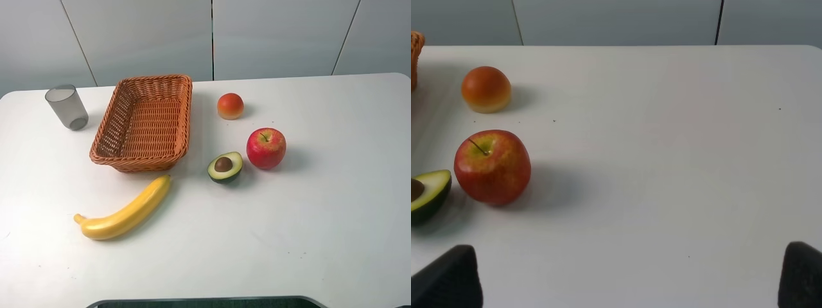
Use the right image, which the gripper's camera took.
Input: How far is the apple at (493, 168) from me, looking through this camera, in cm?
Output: Roughly 40.1 cm.
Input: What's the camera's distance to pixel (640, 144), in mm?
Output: It's roughly 496 mm from the lens.
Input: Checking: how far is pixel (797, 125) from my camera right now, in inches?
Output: Pixel (797, 125) sits about 20.1 in away.
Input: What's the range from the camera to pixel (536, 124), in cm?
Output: I'd estimate 52.4 cm.
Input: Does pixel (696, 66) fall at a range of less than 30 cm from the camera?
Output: No
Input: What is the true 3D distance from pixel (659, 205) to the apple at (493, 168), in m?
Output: I'd say 0.182 m.
